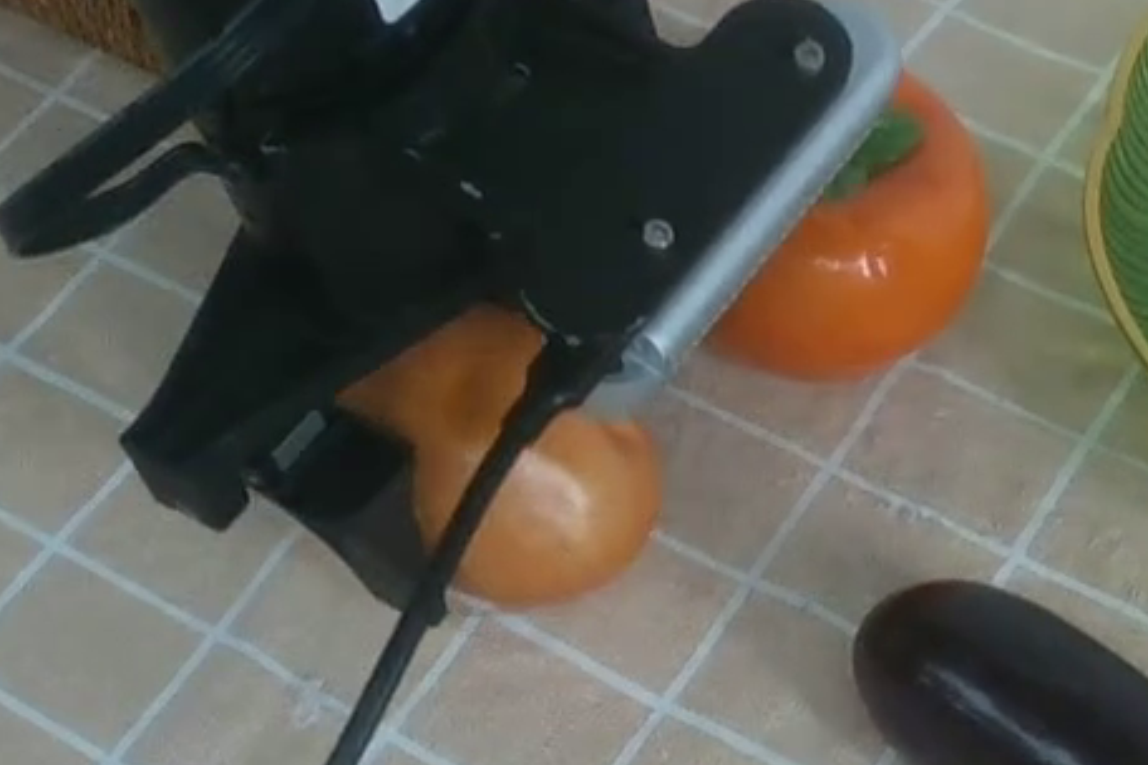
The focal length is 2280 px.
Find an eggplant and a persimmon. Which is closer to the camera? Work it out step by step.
Eggplant: pixel (1046, 733), depth ≈ 46.6 cm
Persimmon: pixel (854, 293), depth ≈ 52.2 cm
Compare the depths: 46.6 < 52.2
Closer: eggplant
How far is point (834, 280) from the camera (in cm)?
52.0
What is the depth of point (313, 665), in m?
0.517
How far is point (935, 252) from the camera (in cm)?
52.3
